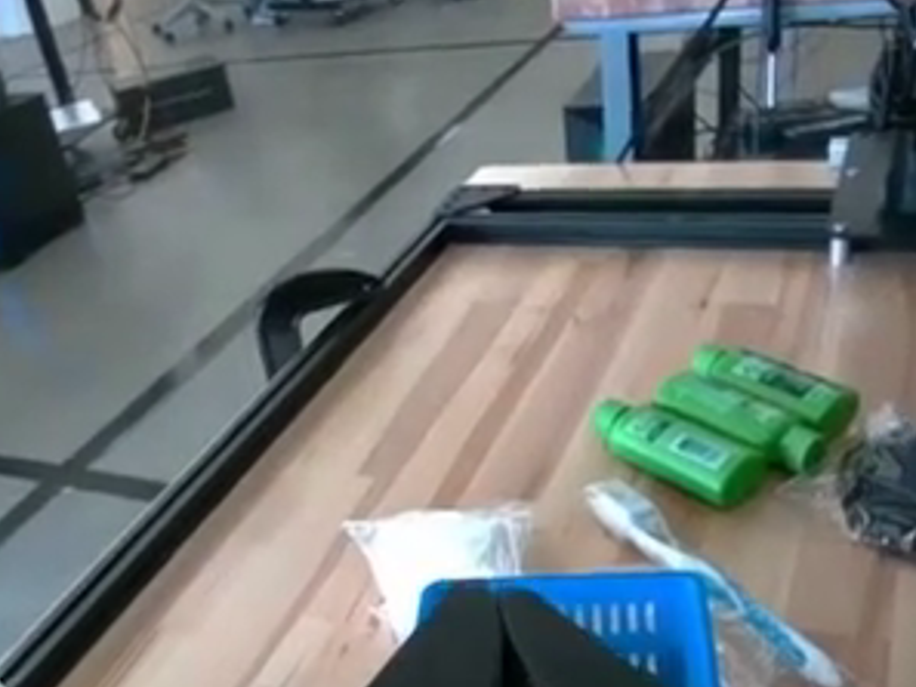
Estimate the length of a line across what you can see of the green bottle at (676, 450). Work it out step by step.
True size ≈ 10.0 cm
Edges: (595, 410), (753, 488)
Size in pixels = √((753 - 595)² + (488 - 410)²) = 176 px
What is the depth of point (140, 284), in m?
3.502
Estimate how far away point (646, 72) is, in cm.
207.1
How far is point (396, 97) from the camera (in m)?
5.040
